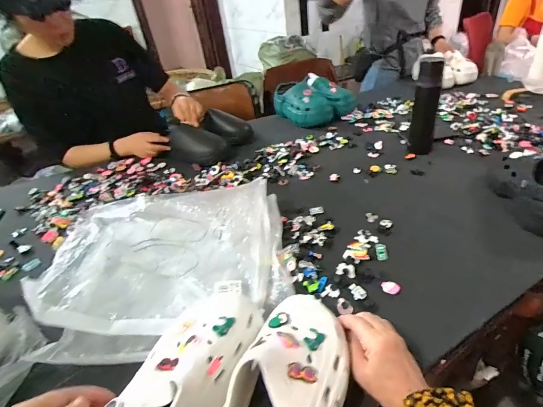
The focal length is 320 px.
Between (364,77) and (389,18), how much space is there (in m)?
0.259

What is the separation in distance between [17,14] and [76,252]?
0.582 metres

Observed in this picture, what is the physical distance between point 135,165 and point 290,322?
81.8 cm

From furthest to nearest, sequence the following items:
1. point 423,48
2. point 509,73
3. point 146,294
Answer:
point 423,48 → point 509,73 → point 146,294

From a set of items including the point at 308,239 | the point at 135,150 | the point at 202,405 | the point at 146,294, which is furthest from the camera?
the point at 135,150

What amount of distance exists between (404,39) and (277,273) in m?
1.378

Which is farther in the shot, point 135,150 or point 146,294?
point 135,150

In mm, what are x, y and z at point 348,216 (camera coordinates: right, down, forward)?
(166, 27, 666)

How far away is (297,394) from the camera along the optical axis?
315 millimetres

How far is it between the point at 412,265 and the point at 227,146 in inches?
26.34

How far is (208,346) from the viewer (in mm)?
356

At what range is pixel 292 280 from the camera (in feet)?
1.764

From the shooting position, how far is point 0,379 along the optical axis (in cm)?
46.8

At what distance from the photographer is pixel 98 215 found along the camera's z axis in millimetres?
675

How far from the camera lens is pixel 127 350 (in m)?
0.464

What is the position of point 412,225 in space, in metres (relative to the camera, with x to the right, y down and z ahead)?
(0.295, 0.045, 0.637)

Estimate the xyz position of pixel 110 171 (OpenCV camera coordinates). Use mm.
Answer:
(-483, -97, 997)

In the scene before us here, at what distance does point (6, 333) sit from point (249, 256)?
367mm

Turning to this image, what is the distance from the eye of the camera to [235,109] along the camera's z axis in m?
1.553

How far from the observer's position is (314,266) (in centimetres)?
54.7

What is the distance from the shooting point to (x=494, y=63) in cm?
135.9

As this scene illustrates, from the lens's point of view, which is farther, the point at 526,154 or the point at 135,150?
the point at 135,150

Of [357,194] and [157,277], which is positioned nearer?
[157,277]
